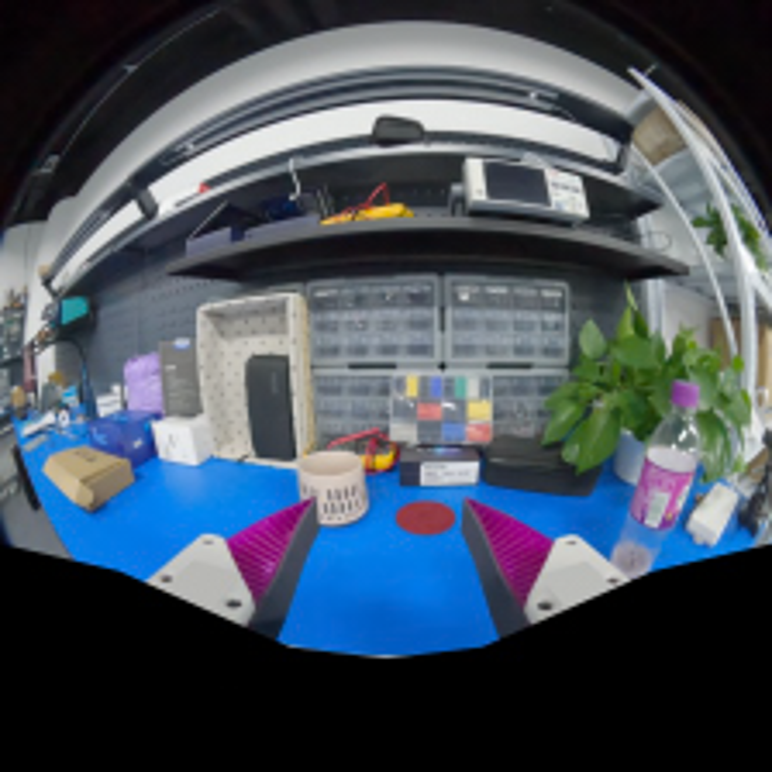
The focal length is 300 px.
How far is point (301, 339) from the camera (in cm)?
57.0
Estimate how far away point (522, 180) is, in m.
0.349
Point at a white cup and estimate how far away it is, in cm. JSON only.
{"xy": [336, 487], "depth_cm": 37.2}
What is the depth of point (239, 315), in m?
0.619
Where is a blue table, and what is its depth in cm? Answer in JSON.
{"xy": [363, 594], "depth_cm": 26.6}
